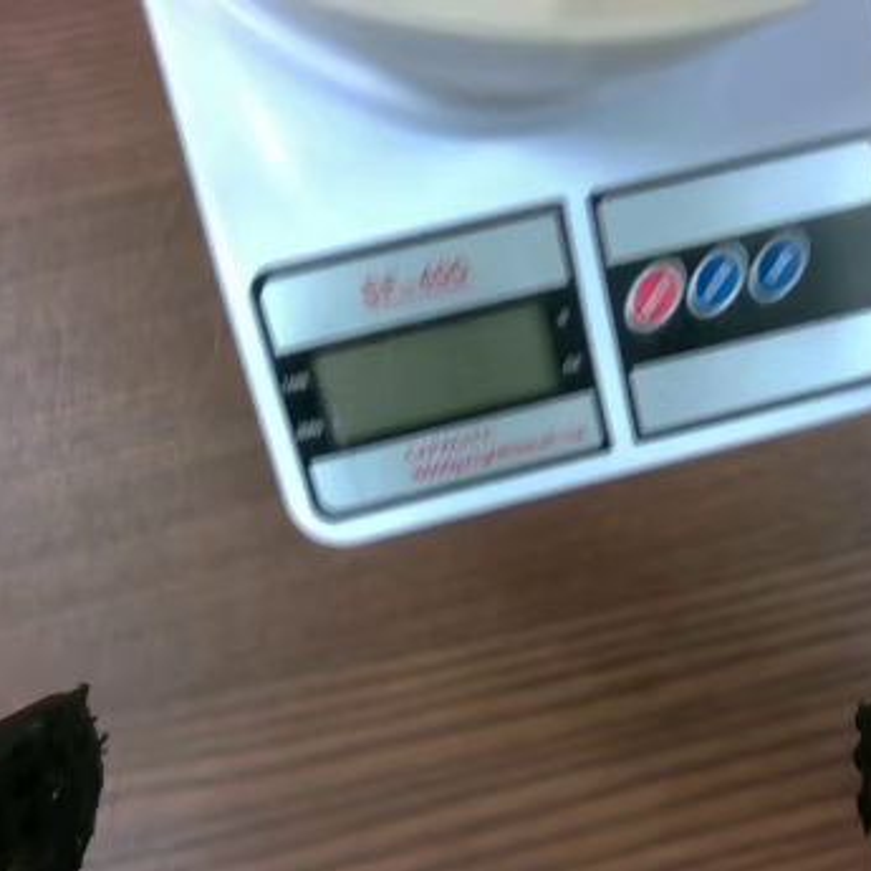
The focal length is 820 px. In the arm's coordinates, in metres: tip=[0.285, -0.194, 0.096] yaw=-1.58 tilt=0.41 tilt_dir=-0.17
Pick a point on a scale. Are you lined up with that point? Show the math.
Scale: at (574, 291)
Where the gripper would land: (463, 569)
Error right in the image: about 0.022 m
Error up in the image: about 0.064 m
Image right, in the arm's axes = (cos(yaw), sin(yaw)) = (cos(-1.58), sin(-1.58)) = (-0.009, -1.000)
Image up, in the arm's axes = (-sin(yaw), cos(yaw)) = (1.000, -0.009)
Move = error right * image right + error up * image up = 0.022 * (-0.009, -1.000) + 0.064 * (1.000, -0.009) = (0.064, -0.023) m
New position = tip + move = (0.285, -0.194) + (0.064, -0.023) = (0.349, -0.217) m
Length of the move = sqrt(0.064^2 + (-0.023)^2) = 0.068 m
Lined up (within 0.02 m)? 0.068 >= 0.02, so no
